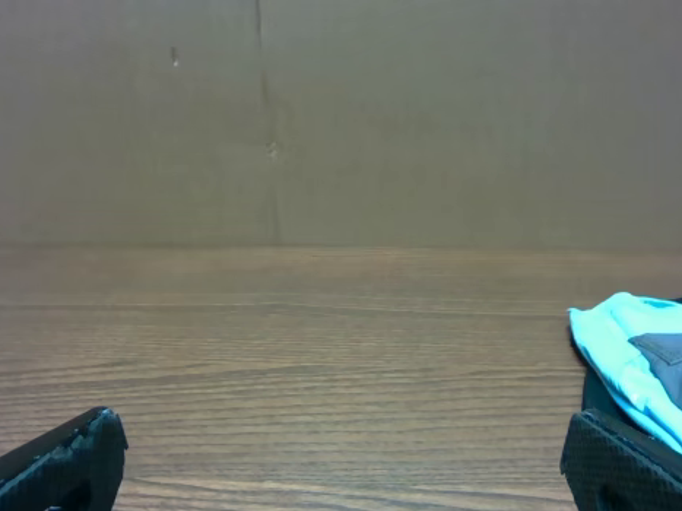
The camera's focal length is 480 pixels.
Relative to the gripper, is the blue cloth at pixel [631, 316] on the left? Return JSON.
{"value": false}
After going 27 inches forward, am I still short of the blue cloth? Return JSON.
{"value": false}
